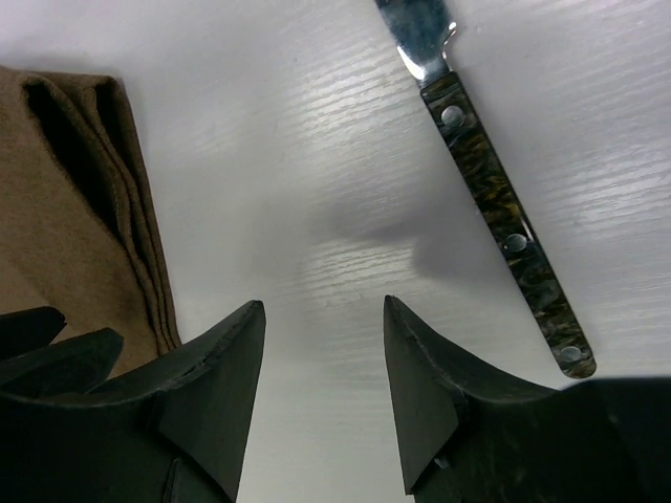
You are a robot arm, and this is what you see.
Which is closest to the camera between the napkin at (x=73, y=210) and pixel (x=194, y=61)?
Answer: Pixel (x=194, y=61)
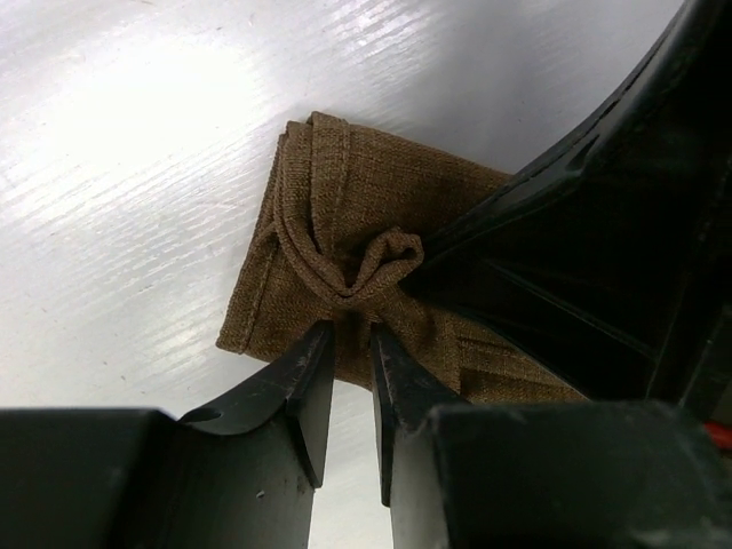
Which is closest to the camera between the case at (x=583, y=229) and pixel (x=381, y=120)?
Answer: The case at (x=583, y=229)
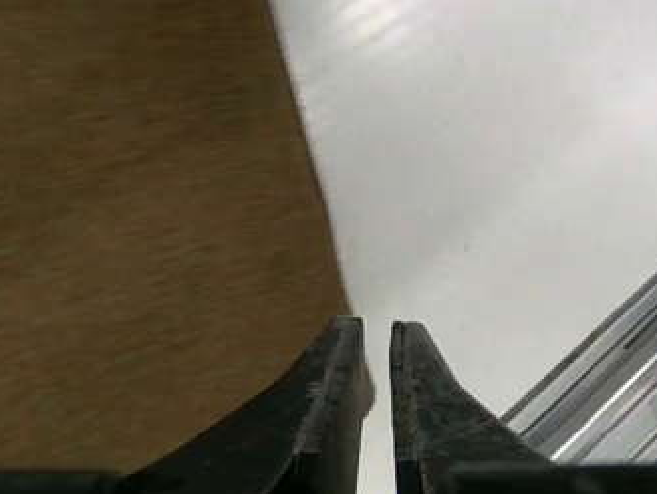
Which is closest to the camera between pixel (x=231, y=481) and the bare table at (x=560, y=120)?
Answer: Pixel (x=231, y=481)
